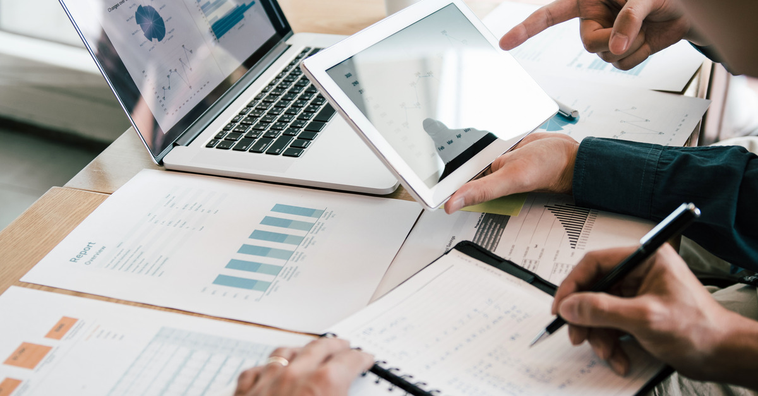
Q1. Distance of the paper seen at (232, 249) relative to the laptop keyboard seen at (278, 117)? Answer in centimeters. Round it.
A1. Roughly 21 centimeters.

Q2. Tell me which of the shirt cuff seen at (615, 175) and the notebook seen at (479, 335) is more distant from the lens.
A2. The shirt cuff.

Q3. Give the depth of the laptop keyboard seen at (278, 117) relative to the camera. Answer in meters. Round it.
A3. Roughly 0.83 meters.

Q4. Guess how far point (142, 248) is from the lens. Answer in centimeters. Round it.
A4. Roughly 68 centimeters.

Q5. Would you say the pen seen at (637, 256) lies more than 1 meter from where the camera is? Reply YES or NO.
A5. NO.

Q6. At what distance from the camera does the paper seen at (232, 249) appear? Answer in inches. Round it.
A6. Roughly 26 inches.

